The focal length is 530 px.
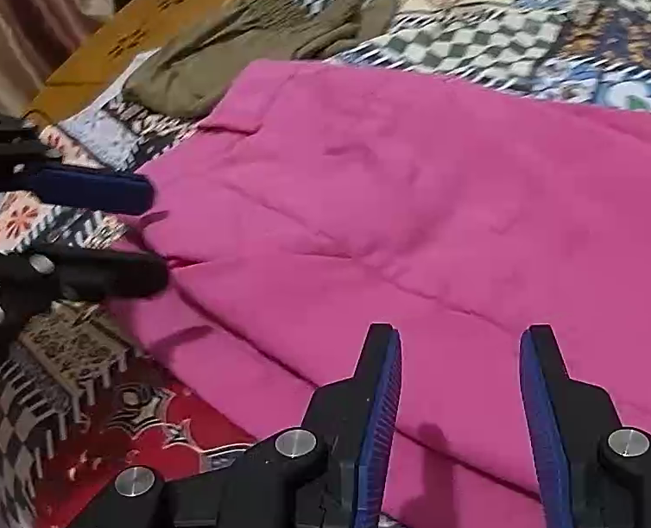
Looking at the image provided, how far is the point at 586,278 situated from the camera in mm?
211

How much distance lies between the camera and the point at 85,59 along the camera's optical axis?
85.3cm

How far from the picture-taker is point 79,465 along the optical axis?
184 millimetres

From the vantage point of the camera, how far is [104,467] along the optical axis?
18.0cm

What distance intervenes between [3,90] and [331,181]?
1.661m

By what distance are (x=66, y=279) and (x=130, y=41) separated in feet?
2.636

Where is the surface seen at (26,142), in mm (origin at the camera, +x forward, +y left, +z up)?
(201, 133, 47)

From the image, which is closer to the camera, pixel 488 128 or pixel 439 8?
pixel 488 128

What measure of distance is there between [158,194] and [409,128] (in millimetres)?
133

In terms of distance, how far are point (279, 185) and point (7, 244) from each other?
0.317m

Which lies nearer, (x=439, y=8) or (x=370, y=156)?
(x=370, y=156)

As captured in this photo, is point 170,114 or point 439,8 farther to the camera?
point 170,114

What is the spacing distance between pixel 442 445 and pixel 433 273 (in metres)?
0.078

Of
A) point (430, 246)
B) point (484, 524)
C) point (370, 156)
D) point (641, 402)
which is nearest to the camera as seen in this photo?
point (484, 524)

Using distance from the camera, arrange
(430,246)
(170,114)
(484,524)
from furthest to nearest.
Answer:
(170,114)
(430,246)
(484,524)

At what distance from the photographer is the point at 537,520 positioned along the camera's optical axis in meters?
0.143

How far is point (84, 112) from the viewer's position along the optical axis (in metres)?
0.535

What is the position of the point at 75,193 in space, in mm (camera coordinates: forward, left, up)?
(209, 108, 27)

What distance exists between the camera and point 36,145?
0.203 m

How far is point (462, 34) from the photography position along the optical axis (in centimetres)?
37.0

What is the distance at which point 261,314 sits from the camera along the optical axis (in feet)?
0.660

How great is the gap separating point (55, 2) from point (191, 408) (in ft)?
5.947

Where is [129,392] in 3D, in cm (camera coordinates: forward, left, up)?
(20.4, 8.2, -5.3)
